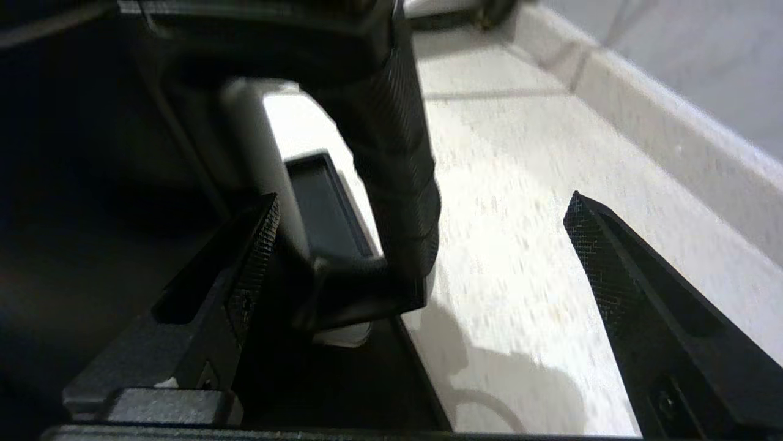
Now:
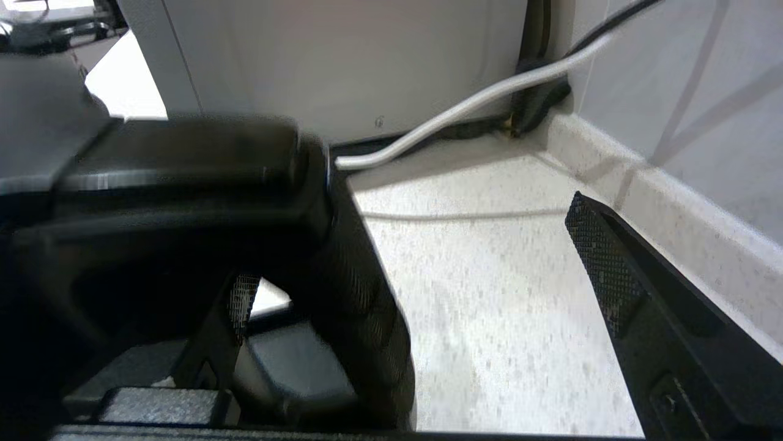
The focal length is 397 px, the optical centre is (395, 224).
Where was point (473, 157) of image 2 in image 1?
[446, 47]
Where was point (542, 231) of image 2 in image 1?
[508, 109]
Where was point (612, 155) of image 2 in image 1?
[570, 40]
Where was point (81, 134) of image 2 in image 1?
out of view
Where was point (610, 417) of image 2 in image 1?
[553, 235]
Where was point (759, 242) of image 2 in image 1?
[680, 104]
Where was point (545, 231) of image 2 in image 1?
[509, 108]
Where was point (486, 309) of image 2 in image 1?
[457, 167]
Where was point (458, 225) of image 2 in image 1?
[433, 104]
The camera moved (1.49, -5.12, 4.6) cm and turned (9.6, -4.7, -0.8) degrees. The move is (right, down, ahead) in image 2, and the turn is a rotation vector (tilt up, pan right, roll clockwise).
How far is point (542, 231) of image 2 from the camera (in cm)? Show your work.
In image 1: (508, 109)
Lens distortion: small
Without the rotation = (508, 109) rotated by (-9.6, 4.7, 0.8) degrees = (541, 178)
Shift in y = 178 − 231 = -53 px
Pixels from centre = 178 − 224 = -46 px
Depth = (focal length × move down − pixels from centre × move ahead) ÷ shift = (397 × (-5.12) − (-46) × 4.6) ÷ (-53) = (-2032.64 − (-211.6)) ÷ (-53) = -1821.04 ÷ (-53) = 34.4 cm
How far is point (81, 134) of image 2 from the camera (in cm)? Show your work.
In image 1: out of view, so can't triangulate
Estimated depth ≈ 7.3 cm
